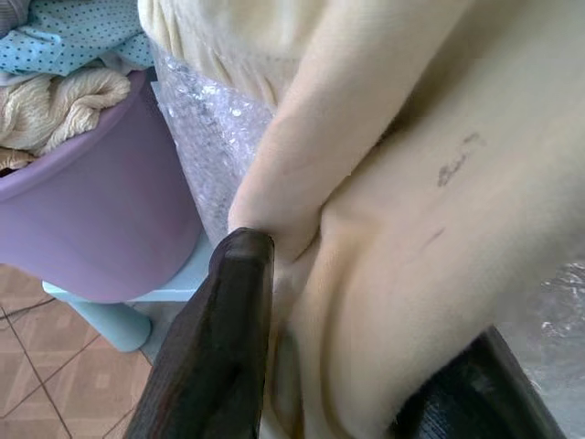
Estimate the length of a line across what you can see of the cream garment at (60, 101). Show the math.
True size ≈ 4.7 cm
Endpoints: (52, 76), (72, 136)
Size in pixels = √((72 − 52)² + (136 − 76)²) = 63 px
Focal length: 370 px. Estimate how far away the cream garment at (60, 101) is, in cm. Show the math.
Distance = focal length × true size ÷ size in pixels = 370 × 4.7 ÷ 63 = 27.6 cm
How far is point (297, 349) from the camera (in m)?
0.072
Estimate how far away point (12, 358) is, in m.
0.854
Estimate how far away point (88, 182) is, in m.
0.335
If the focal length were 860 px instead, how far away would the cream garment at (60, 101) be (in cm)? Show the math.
Distance = focal length × true size ÷ size in pixels = 860 × 4.7 ÷ 63 = 64.2 cm
